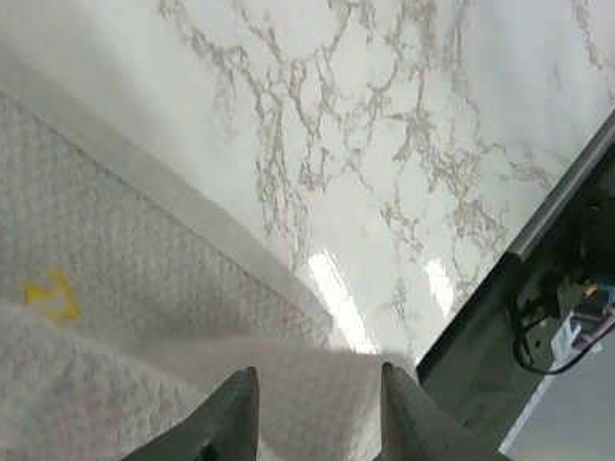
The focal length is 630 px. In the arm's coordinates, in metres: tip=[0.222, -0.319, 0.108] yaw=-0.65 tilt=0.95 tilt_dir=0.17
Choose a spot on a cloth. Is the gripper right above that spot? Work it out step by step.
Cloth: pixel (16, 317)
Where the gripper would land: (126, 310)
Error right in the picture: about -0.044 m
Error up in the picture: about 0.010 m
Picture right, in the arm's axes = (cos(yaw), sin(yaw)) = (cos(-0.65), sin(-0.65)) = (0.796, -0.605)
Picture up, in the arm's axes = (-sin(yaw), cos(yaw)) = (0.605, 0.796)
Move = error right * picture right + error up * picture up = -0.044 * (0.796, -0.605) + 0.010 * (0.605, 0.796) = (-0.029, 0.035) m
Goal = tip + move = (0.222, -0.319) + (-0.029, 0.035) = (0.193, -0.284) m
Distance to move = sqrt((-0.029)^2 + 0.035^2) = 0.045 m
Lined up (within 0.02 m)? 0.045 >= 0.02, so no
